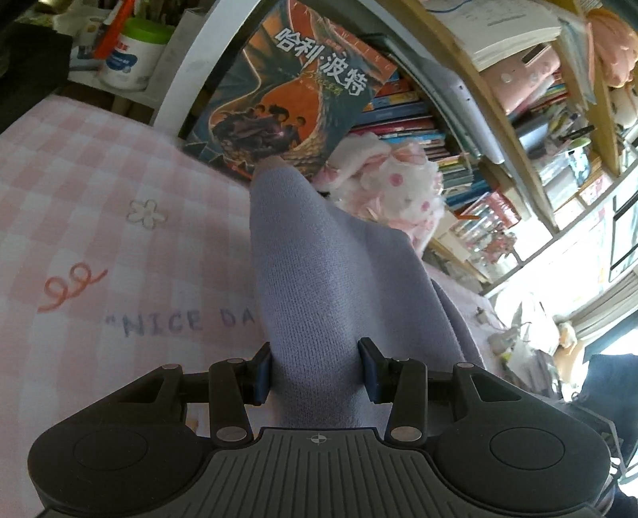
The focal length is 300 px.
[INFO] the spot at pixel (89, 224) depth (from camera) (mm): 191
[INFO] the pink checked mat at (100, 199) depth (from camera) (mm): 208
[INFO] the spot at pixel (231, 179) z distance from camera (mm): 347
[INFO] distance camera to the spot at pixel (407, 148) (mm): 387
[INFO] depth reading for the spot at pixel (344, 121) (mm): 327
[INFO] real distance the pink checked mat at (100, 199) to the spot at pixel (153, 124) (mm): 162
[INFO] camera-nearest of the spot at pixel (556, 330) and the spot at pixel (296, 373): spot at pixel (296, 373)
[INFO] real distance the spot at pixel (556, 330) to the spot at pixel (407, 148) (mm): 2956
